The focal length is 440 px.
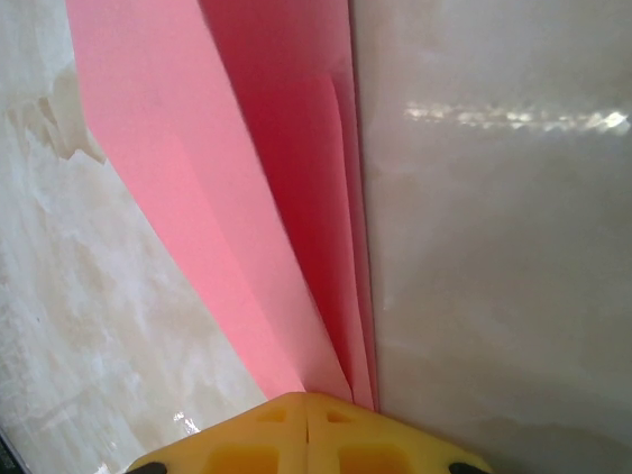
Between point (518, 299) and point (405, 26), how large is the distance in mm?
39

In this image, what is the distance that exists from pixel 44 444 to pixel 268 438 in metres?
0.28

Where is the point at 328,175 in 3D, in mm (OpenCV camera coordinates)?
(2, -9, 68)

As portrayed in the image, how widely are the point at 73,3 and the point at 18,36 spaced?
4.8 cm

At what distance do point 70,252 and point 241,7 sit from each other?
0.13 meters

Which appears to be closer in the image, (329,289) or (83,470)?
(329,289)

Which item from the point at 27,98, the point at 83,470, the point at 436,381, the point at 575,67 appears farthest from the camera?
the point at 83,470

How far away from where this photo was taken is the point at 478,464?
6.3 centimetres

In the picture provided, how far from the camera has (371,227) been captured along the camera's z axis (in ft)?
0.23

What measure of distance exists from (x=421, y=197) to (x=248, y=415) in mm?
49

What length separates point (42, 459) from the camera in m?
0.29

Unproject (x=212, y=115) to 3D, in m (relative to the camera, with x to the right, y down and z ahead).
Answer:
(-0.019, -0.022, 0.080)

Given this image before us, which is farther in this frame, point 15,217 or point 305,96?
point 15,217

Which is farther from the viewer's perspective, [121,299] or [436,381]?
[121,299]

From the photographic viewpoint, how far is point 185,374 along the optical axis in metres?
0.12

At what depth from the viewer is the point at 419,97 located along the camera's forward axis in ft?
0.20

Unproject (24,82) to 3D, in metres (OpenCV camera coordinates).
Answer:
(-0.101, -0.054, 0.151)

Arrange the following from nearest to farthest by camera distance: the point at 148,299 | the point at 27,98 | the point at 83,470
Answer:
the point at 148,299
the point at 27,98
the point at 83,470

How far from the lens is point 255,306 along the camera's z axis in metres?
0.09

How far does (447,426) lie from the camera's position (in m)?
0.07

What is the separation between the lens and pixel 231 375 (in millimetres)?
108

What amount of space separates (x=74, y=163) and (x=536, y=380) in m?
0.14

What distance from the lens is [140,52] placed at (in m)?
0.09
